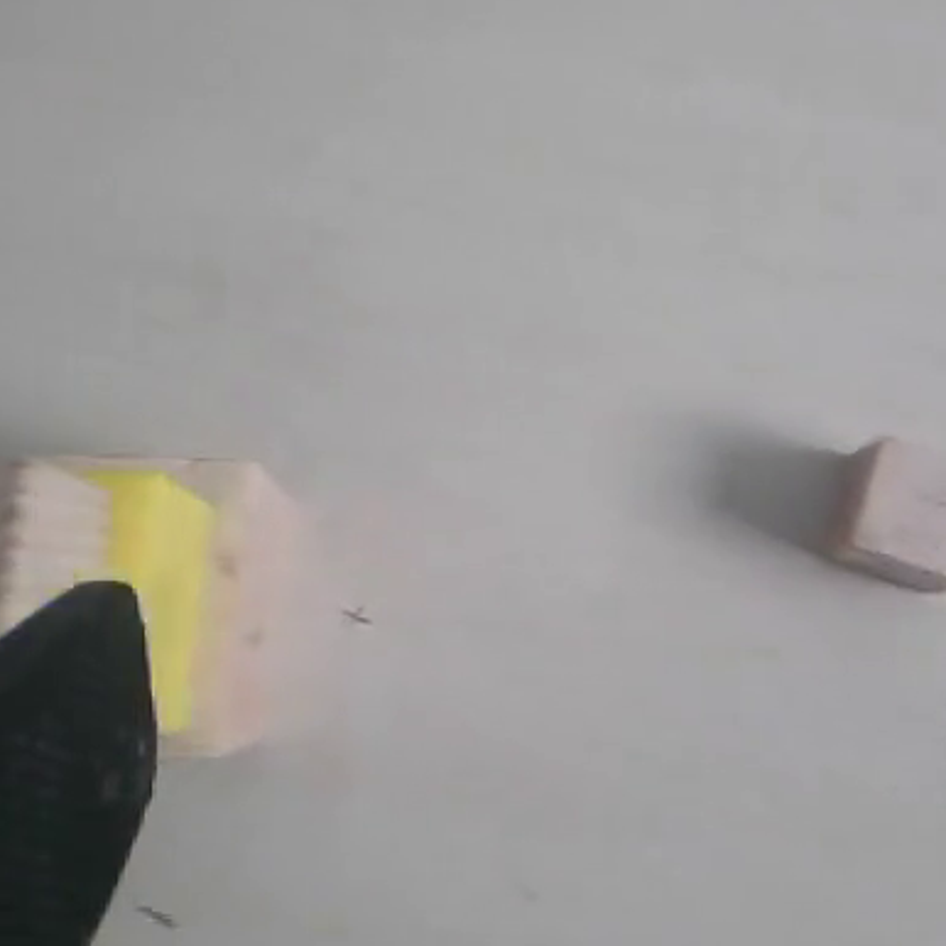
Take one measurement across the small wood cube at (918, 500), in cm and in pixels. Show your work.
Real span ≈ 4.6 cm
Edge pixels: (896, 582), (933, 450)
Span in pixels = √((933 − 896)² + (582 − 450)²) = 137 px
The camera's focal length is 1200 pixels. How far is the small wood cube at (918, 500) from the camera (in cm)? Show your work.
Depth = focal length × real span ÷ span in pixels = 1200 × 4.6 ÷ 137 = 40.3 cm
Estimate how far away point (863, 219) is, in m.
0.45
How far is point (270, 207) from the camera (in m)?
0.45
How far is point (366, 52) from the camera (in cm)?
46.6
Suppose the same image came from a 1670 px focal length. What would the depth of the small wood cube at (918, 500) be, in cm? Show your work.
Depth = focal length × real span ÷ span in pixels = 1670 × 4.6 ÷ 137 = 56.1 cm
